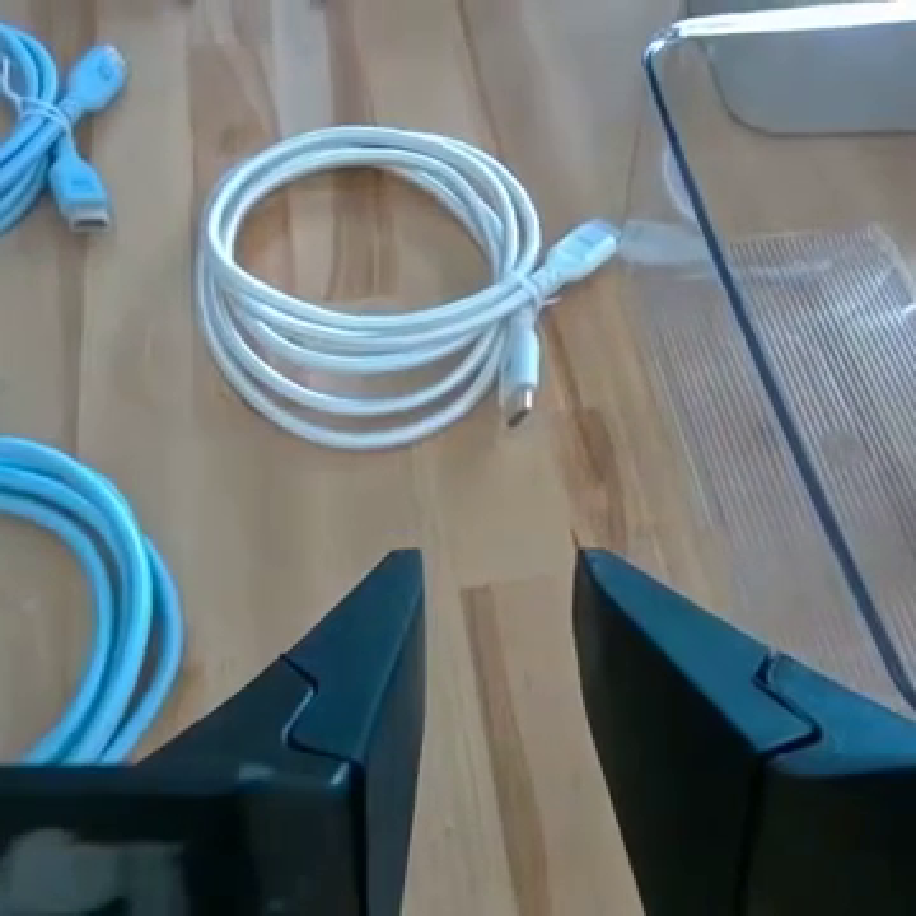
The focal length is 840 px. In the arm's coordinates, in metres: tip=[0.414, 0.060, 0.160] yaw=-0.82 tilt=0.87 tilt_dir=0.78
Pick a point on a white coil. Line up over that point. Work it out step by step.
White coil: pixel (367, 281)
Where the gripper would land: (484, 784)
Error right in the image: about -0.045 m
Error up in the image: about 0.195 m
Image right, in the arm's axes = (cos(yaw), sin(yaw)) = (cos(-0.82), sin(-0.82)) = (0.682, -0.731)
Image up, in the arm's axes = (-sin(yaw), cos(yaw)) = (0.731, 0.682)
Move = error right * image right + error up * image up = -0.045 * (0.682, -0.731) + 0.195 * (0.731, 0.682) = (0.112, 0.166) m
Goal = tip + move = (0.414, 0.060) + (0.112, 0.166) = (0.526, 0.226) m
Distance to move = sqrt(0.112^2 + 0.166^2) = 0.200 m
Lined up before moving (within 0.02 m)? 0.200 >= 0.02, so no
